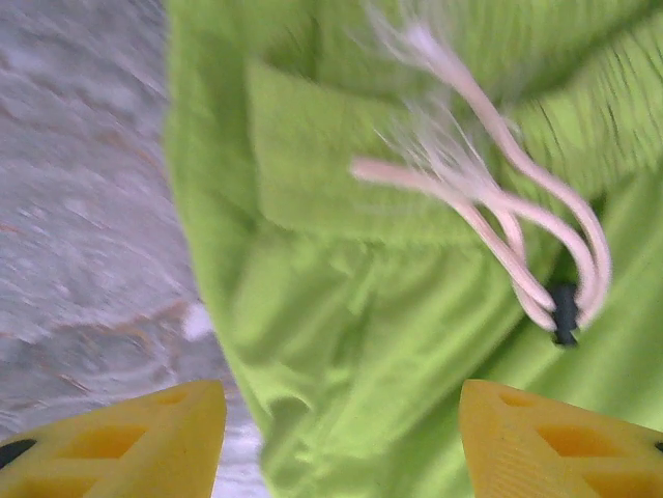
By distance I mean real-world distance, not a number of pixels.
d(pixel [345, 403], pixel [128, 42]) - 6.8 in.
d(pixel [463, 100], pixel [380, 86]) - 1.1 in.
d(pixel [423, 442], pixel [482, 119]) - 5.3 in.
